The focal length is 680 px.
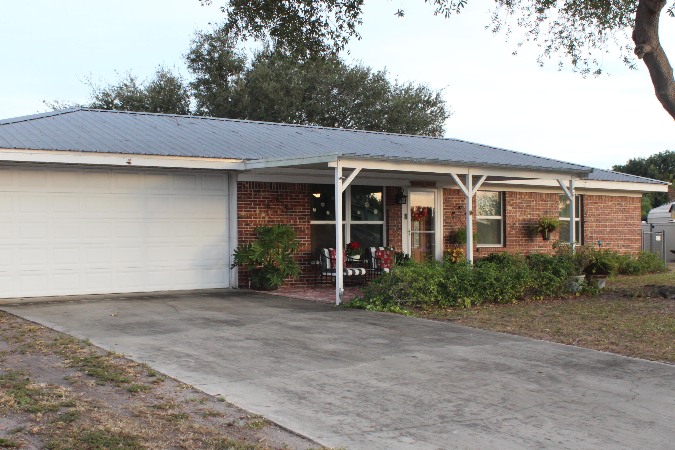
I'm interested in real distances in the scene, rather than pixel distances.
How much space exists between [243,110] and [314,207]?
56.1 feet

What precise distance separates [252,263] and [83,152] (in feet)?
12.2

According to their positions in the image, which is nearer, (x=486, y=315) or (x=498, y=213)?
(x=486, y=315)

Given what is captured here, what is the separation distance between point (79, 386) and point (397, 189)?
11.2 metres

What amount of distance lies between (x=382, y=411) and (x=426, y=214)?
38.2 feet

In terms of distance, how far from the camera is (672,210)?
22217 millimetres

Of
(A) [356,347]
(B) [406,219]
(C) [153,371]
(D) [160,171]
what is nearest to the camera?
(C) [153,371]

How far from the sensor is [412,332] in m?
8.66

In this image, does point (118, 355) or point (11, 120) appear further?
point (11, 120)

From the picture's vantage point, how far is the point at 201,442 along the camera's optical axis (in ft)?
14.0

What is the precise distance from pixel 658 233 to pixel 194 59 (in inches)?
841

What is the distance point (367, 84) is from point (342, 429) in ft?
96.8

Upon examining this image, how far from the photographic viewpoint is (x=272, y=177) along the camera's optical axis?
1373 centimetres

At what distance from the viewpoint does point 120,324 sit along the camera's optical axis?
28.7ft

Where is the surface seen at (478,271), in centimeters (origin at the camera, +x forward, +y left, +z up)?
(1154, -236, -78)

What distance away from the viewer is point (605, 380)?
20.7 feet

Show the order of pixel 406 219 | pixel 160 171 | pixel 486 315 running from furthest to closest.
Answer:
1. pixel 406 219
2. pixel 160 171
3. pixel 486 315

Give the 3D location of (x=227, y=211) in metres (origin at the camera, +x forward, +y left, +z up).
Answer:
(13.44, 2.18, 0.28)

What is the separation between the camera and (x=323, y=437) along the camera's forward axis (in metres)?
4.46

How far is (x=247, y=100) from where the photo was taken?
30.4 metres

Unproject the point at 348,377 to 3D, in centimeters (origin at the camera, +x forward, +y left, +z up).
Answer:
(617, -10, -138)

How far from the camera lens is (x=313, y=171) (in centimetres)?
1379

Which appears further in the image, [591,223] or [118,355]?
[591,223]
